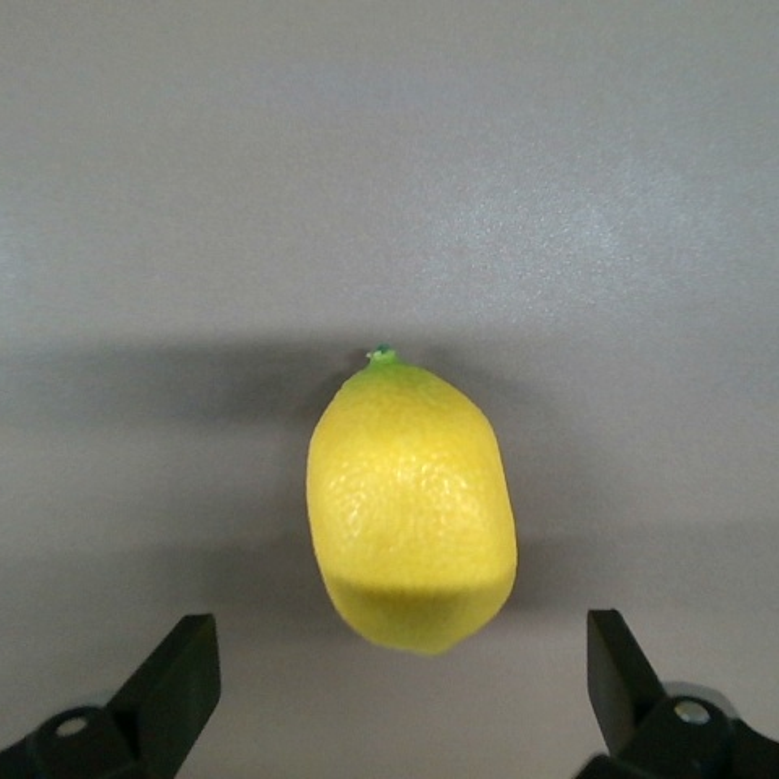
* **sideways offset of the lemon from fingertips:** Right by 0.003 m.
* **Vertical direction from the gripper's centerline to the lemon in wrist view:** Up.
